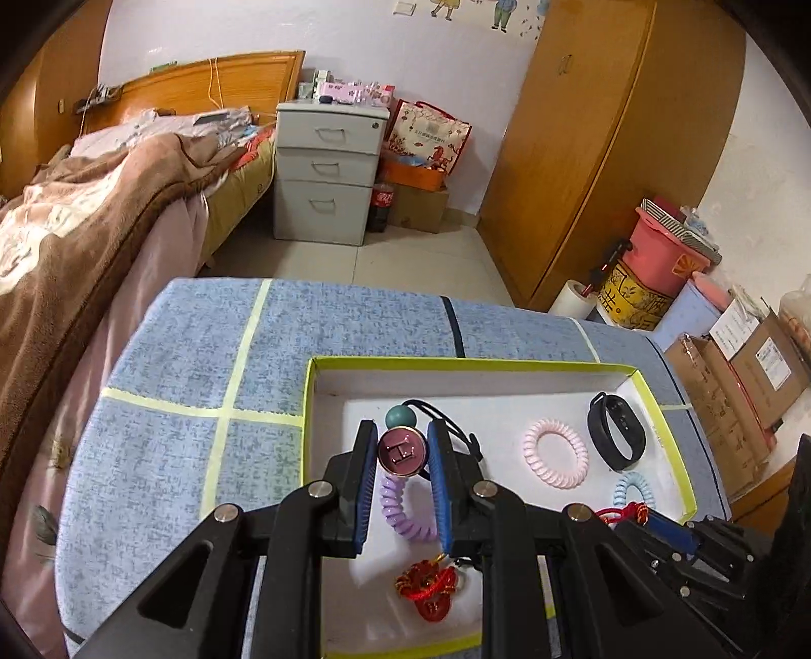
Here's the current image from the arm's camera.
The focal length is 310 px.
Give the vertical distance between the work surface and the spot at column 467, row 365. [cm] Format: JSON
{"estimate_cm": 2.6}
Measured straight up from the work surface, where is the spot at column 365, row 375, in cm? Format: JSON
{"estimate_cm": 1.8}
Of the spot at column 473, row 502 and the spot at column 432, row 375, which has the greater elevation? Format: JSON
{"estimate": "spot at column 473, row 502"}
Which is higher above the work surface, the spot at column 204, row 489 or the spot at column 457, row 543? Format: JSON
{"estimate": "spot at column 457, row 543"}
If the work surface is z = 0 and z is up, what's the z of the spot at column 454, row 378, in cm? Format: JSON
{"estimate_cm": 1.6}
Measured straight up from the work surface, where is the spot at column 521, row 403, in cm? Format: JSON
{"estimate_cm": 0.0}
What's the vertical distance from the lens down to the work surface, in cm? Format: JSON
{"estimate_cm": 16.0}
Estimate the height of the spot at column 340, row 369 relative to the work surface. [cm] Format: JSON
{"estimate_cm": 2.3}
